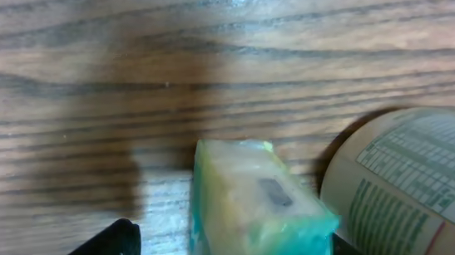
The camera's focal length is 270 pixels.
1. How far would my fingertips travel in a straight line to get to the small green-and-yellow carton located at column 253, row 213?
3.9 centimetres.
